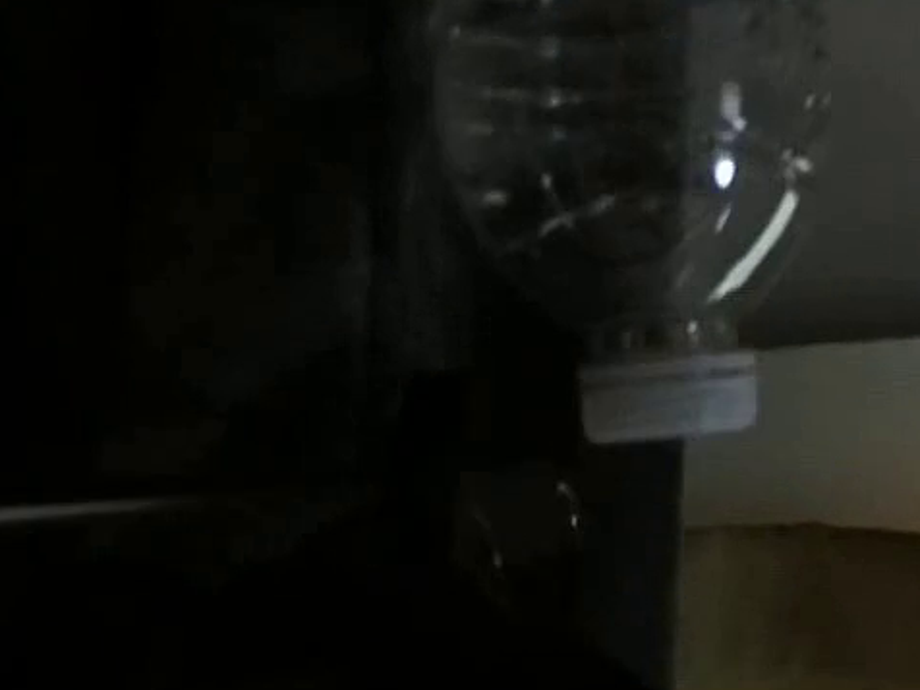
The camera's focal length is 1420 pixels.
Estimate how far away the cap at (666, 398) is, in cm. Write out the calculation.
True size ≈ 2.7 cm
Edge pixels: (581, 406), (758, 391)
Size in pixels = √((758 - 581)² + (406 - 391)²) = 178 px
Distance from the camera = focal length × true size / size in pixels = 1420 × 2.7 / 178 = 21.5 cm
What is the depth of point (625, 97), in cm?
20.5
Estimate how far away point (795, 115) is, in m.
0.210
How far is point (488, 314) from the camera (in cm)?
35.5
